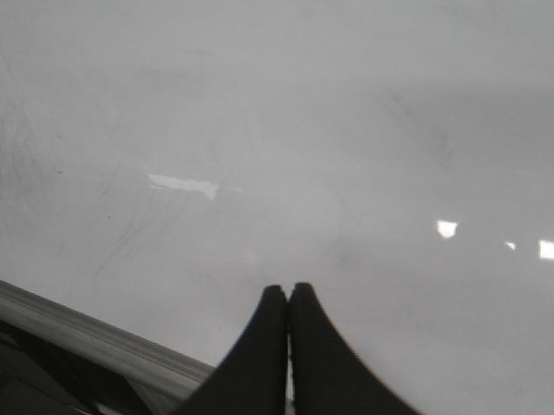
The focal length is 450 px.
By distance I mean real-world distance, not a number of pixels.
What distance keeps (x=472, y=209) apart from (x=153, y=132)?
0.486 ft

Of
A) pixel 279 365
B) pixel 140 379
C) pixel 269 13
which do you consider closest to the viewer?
pixel 279 365

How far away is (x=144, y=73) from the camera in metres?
0.223

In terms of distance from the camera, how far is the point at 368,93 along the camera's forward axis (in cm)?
17.7

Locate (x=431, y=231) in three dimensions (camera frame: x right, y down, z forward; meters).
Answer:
(0.058, 0.009, 0.169)

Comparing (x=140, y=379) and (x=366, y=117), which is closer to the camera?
(x=366, y=117)

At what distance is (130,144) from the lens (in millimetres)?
228

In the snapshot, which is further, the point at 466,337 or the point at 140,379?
the point at 140,379

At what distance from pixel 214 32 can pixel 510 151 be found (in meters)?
0.134

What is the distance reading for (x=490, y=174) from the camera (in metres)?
0.159

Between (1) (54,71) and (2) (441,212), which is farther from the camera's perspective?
(1) (54,71)

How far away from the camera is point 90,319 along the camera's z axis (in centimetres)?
24.3

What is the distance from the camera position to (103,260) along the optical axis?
240 millimetres

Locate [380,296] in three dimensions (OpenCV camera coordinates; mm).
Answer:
(41, 35, 178)

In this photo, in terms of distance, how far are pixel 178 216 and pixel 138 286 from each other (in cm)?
4.3

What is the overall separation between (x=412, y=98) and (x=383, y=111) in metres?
0.012

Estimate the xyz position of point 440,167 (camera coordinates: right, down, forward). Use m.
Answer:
(0.061, -0.015, 0.166)

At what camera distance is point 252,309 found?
0.668 feet

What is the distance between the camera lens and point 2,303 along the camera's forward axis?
10.35 inches

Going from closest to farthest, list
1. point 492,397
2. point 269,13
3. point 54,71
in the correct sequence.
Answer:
point 492,397 < point 269,13 < point 54,71

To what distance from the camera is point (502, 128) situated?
0.157m

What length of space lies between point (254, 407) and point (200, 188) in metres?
0.155

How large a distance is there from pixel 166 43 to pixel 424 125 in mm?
128
